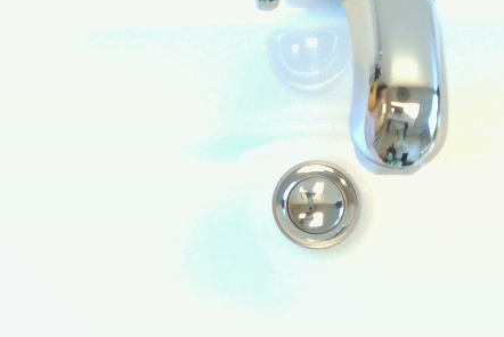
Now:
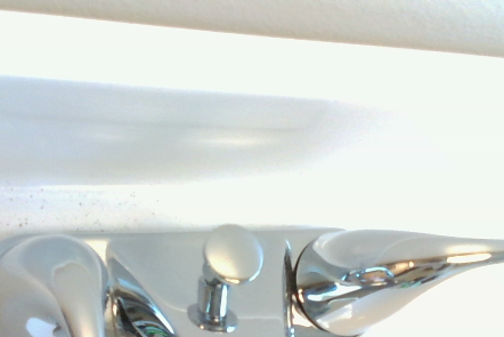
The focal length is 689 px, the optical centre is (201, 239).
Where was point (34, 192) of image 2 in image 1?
out of view
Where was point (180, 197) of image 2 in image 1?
out of view
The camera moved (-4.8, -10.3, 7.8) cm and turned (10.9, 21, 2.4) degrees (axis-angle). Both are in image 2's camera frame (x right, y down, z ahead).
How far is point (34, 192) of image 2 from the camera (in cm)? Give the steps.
Same point in image 1: out of view, so can't triangulate
Depth by eye ~ 46.9 cm
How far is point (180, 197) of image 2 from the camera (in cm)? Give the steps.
Same point in image 1: out of view, so can't triangulate
Depth by eye ~ 50.6 cm
